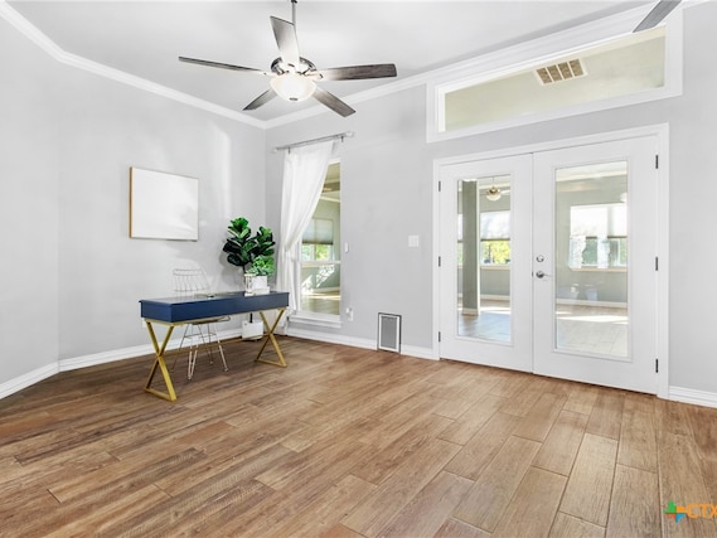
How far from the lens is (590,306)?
10.4ft

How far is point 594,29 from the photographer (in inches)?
121

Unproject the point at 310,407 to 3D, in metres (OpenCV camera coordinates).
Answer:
(-0.35, 1.01, 2.77)

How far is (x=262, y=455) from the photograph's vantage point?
2.11 m

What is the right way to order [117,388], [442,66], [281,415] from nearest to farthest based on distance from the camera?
[281,415] < [117,388] < [442,66]

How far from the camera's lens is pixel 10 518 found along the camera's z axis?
1.62 metres

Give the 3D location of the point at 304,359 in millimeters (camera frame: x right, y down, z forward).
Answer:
(-578, 974, 4079)

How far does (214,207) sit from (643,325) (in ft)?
15.6

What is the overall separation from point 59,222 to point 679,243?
534cm

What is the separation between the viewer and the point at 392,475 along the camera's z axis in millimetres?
1894

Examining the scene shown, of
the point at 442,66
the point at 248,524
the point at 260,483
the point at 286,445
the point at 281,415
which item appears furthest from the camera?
the point at 442,66

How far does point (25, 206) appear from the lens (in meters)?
3.27

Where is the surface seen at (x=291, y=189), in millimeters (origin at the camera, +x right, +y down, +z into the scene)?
(-902, -1079, 5162)

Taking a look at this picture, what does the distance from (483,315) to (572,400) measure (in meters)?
1.15

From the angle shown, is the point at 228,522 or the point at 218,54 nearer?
the point at 228,522

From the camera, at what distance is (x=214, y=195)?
4.94m

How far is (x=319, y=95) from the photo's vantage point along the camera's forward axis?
3.16m

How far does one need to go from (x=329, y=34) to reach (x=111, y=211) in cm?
283

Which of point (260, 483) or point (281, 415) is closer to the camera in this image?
point (260, 483)

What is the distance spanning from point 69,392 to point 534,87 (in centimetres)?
488

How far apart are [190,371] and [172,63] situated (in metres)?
3.03

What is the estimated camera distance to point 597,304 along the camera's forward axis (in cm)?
314

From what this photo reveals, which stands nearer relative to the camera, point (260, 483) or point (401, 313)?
point (260, 483)
